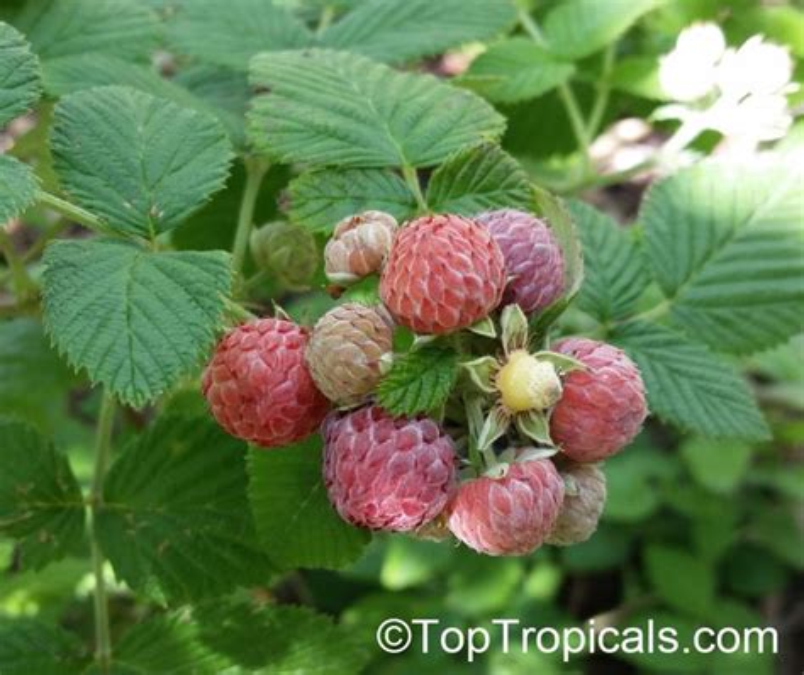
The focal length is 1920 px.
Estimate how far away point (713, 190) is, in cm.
37.8
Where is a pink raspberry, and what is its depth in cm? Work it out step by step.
Position in the image: (387, 468)
Endpoints: (326, 446), (450, 492)
Size in the image = √((450 − 326)² + (492 − 446)²) = 132 px
Real size ≈ 1.9 cm
Depth = focal length × real size ÷ size in the image = 1920 × 1.9 ÷ 132 = 27.6 cm
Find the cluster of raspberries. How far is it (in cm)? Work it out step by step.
Position in the image: (421, 450)
Endpoints: (231, 331), (628, 443)
Size in the image = √((628 − 231)² + (443 − 331)²) = 412 px
Real size ≈ 5.8 cm
Depth = focal length × real size ÷ size in the image = 1920 × 5.8 ÷ 412 = 27.0 cm
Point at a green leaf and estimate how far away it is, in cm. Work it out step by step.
Position in the image: (360, 114)
Endpoints: (255, 100), (502, 128)
Size in the image = √((502 − 255)² + (128 − 100)²) = 249 px
Real size ≈ 4.4 cm
Depth = focal length × real size ÷ size in the image = 1920 × 4.4 ÷ 249 = 33.9 cm
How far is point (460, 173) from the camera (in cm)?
31.6
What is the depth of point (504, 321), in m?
0.27
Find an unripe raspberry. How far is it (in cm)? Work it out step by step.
Position in the image: (263, 384)
Endpoints: (241, 326), (285, 443)
Size in the image = √((285 − 241)² + (443 − 326)²) = 125 px
Real size ≈ 1.8 cm
Depth = focal length × real size ÷ size in the image = 1920 × 1.8 ÷ 125 = 27.6 cm
